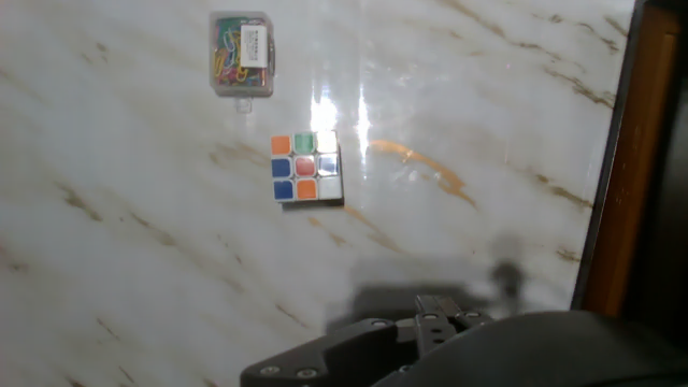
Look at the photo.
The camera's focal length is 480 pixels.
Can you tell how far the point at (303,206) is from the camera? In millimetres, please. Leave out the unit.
440
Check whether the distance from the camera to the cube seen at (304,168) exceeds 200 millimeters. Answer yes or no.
Yes
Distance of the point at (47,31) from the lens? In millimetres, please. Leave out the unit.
445
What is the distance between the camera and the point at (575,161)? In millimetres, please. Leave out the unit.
436
